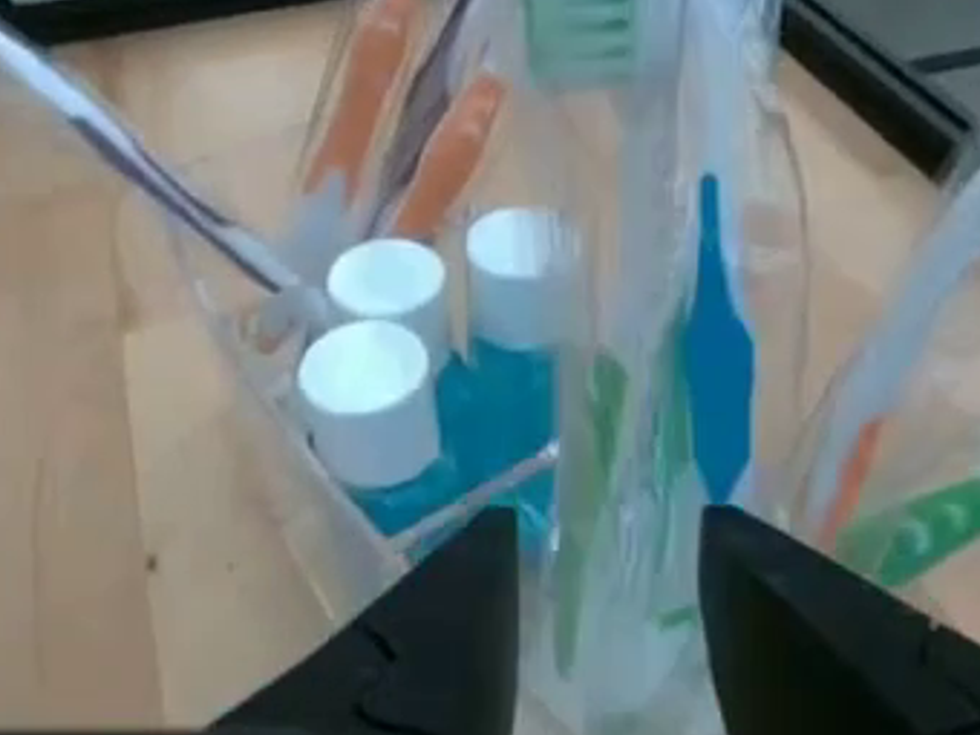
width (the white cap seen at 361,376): 0.8 in
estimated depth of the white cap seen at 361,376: 6.2 in
